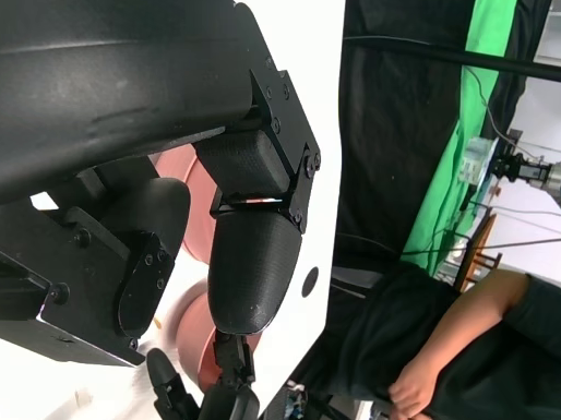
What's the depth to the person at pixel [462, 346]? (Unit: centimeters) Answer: Approximately 87.7 centimeters.
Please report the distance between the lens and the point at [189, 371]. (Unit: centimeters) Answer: 40.4 centimeters from the camera.
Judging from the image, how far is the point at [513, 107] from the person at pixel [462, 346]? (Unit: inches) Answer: My estimate is 32.2 inches.
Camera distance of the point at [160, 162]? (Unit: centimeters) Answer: Maybe 33.5 centimeters.
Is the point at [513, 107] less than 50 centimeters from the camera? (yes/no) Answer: no
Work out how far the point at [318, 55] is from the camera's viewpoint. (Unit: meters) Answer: Estimated at 0.528 meters.
